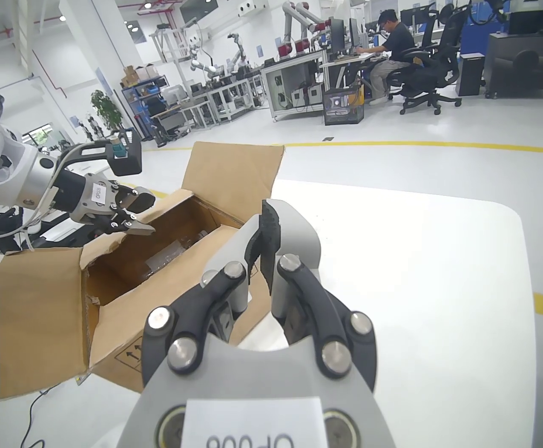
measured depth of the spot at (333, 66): 106 inches.
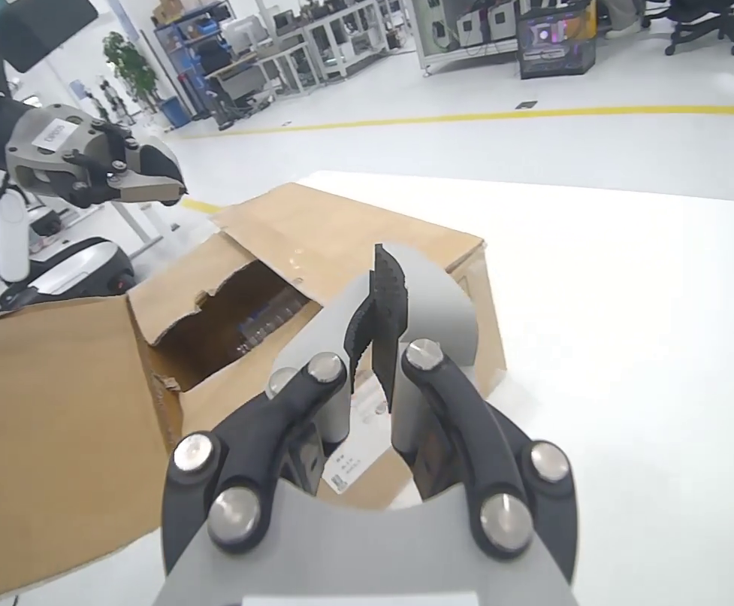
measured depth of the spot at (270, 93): 195 inches.
